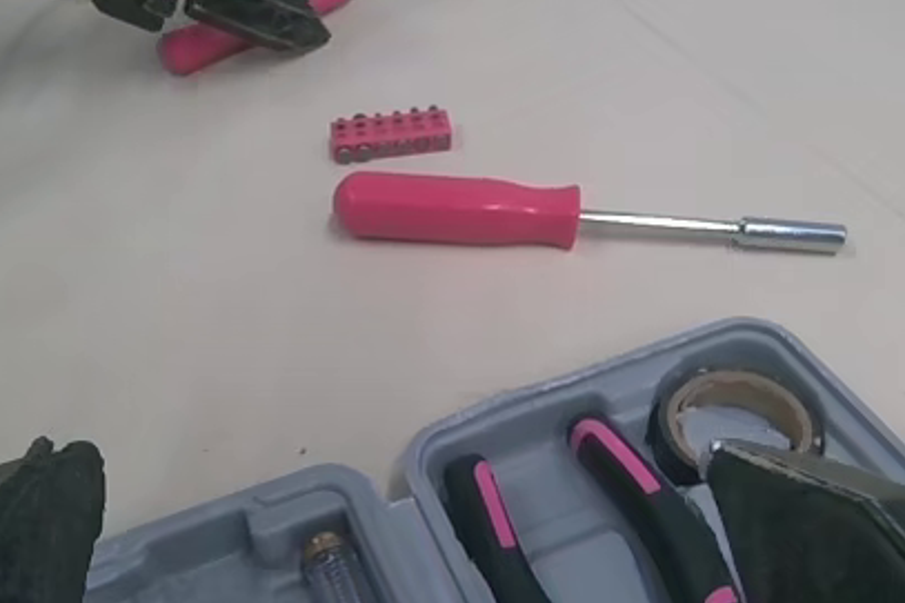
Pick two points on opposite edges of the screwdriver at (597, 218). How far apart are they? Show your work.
Physical size ≈ 17.2 cm
Edge pixels: (334, 203), (846, 233)
Size in pixels = √((846 − 334)² + (233 − 203)²) = 513 px
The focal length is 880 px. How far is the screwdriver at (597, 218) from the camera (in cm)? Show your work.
Distance from the camera = focal length × physical size ÷ size in pixels = 880 × 17.2 ÷ 513 = 29.5 cm
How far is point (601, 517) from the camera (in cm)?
22.9
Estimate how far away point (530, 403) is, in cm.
24.4
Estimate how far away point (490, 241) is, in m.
0.31
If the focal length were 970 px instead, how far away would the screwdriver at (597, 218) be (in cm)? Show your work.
Distance from the camera = focal length × physical size ÷ size in pixels = 970 × 17.2 ÷ 513 = 32.5 cm
